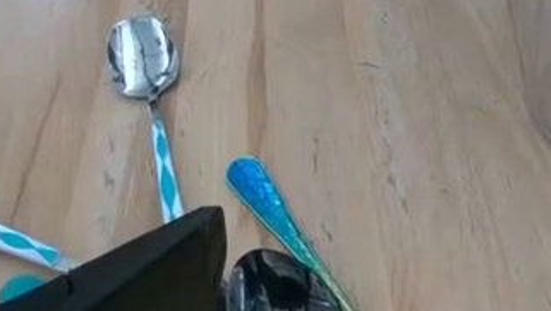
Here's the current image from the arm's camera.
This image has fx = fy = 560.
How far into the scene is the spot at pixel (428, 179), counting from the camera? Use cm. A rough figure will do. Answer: Approximately 24 cm.
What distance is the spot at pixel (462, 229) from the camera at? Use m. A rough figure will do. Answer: Close to 0.22 m.
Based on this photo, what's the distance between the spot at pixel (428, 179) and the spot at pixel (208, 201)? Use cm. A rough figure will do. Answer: Around 10 cm.
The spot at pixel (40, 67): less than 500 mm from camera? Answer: yes
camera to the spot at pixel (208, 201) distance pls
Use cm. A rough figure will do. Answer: It's 26 cm away.
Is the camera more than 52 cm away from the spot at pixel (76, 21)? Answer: no
